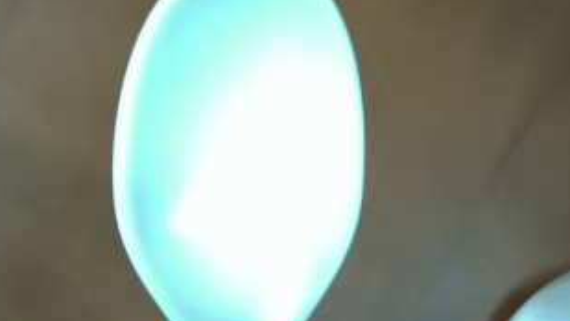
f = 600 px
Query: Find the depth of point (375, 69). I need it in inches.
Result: Around 8.2 in
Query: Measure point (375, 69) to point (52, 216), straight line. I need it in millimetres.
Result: Around 119 mm
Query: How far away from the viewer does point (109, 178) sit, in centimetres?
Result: Around 19.4 cm
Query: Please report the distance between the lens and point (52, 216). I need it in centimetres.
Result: Around 19.2 cm
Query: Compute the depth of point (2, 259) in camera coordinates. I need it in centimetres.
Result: Around 19.0 cm
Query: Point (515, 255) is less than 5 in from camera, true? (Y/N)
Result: N
